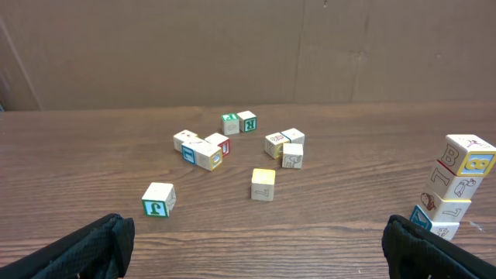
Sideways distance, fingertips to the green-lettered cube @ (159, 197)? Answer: left: 4.2 in
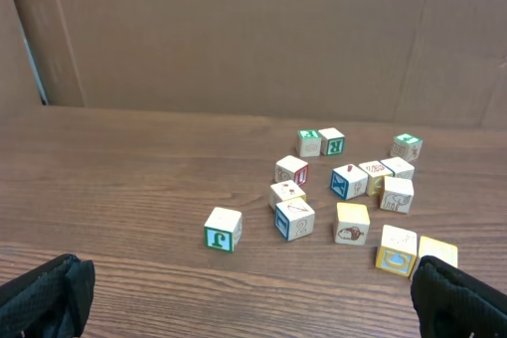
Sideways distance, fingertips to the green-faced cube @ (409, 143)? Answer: right: 9.4 in
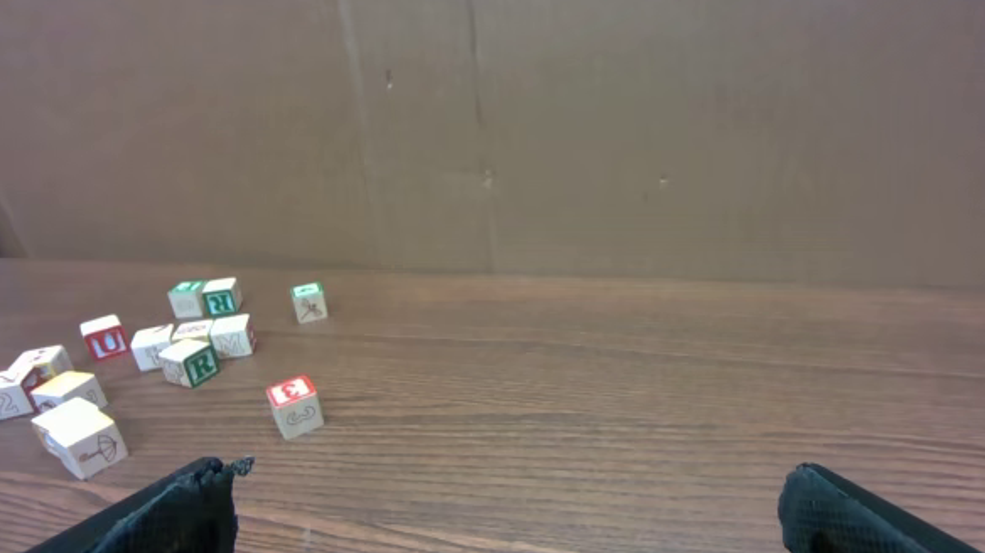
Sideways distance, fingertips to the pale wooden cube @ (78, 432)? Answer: left: 12.0 in
